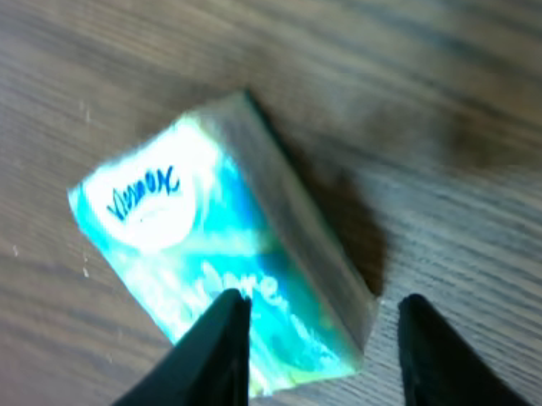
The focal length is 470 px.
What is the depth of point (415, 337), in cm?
7.9
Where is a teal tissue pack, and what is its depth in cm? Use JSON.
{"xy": [200, 218], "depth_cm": 11.1}
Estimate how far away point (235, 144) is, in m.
0.113
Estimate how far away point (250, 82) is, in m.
0.124
